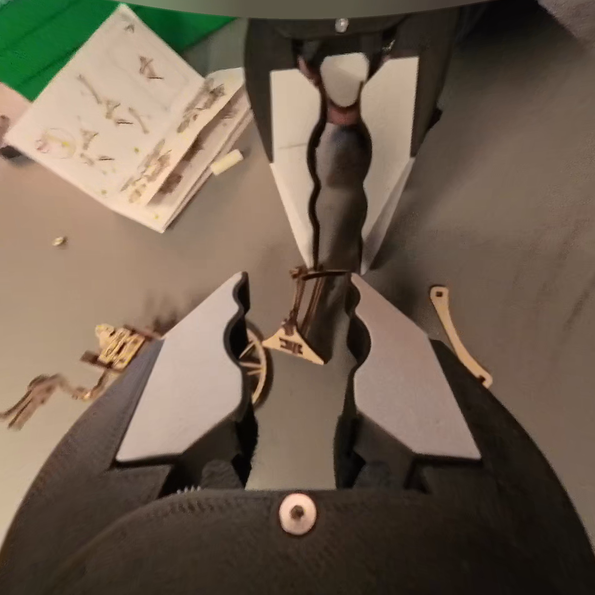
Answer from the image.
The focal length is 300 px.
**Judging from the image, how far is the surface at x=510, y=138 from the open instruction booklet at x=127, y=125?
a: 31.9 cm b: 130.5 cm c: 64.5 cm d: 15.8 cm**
a

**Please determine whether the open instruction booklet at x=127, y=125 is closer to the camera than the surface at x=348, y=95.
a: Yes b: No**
b

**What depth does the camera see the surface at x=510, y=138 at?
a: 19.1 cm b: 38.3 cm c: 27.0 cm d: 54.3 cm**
a

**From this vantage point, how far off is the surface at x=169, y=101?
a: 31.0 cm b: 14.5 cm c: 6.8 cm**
a

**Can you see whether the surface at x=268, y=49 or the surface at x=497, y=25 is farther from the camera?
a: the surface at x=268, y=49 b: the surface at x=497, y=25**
b

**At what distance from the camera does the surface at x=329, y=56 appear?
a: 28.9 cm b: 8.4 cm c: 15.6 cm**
c

